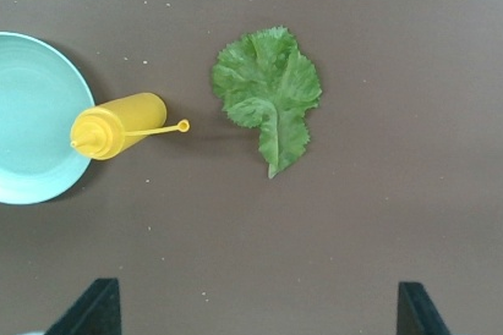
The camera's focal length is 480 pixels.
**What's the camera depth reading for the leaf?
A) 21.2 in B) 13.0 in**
A)

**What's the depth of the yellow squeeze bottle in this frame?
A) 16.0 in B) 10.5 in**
A)

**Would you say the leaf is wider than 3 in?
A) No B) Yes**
B)

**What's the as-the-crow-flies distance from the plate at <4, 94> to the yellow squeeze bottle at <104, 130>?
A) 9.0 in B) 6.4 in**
A)

